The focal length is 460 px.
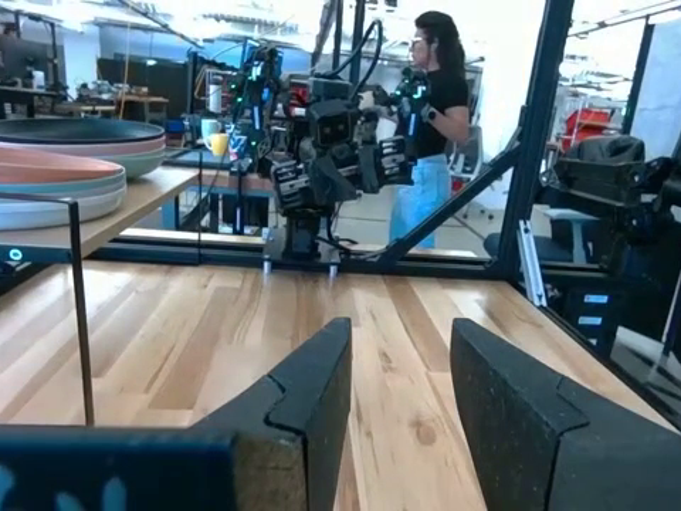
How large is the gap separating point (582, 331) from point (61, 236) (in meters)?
0.844

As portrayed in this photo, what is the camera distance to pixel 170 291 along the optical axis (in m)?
0.648

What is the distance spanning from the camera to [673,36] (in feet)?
6.786

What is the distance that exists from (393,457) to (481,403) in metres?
0.308

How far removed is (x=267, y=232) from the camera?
0.908 m

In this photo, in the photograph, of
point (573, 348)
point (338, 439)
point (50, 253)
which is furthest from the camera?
point (573, 348)

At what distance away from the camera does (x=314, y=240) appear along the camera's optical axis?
30.26 inches

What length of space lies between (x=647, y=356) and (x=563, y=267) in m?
2.025

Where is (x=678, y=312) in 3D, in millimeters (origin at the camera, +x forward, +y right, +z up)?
(2126, 1647, -280)

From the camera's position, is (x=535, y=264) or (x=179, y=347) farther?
(x=535, y=264)

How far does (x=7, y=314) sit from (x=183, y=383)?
0.263 metres

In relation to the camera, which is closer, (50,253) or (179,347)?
(50,253)

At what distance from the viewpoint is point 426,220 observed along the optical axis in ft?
2.526

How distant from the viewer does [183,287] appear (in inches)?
26.33

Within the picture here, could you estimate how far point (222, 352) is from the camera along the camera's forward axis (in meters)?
0.500

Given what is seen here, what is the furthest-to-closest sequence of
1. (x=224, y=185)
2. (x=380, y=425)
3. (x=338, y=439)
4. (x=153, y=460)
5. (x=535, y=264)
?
(x=224, y=185), (x=535, y=264), (x=380, y=425), (x=338, y=439), (x=153, y=460)

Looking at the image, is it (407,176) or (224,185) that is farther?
(224,185)

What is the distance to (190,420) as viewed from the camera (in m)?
0.388

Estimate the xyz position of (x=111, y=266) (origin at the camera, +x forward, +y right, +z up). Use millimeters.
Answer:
(729, -354, -17)

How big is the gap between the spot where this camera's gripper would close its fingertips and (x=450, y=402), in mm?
365

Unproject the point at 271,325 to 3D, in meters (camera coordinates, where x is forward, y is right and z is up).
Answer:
(0.569, -0.084, -0.086)

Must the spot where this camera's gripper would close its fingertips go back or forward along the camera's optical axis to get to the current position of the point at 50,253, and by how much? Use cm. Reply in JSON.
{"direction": "forward", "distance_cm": 21.3}

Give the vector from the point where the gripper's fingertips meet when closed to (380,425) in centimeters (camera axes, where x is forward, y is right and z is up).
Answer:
(29.1, 1.9, -12.9)

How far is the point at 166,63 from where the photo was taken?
3.793 metres

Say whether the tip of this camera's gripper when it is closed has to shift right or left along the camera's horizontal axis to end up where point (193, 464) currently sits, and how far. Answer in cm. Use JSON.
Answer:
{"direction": "left", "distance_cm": 2.8}

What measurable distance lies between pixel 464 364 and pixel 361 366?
41.2 cm

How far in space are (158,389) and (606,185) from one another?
0.838m
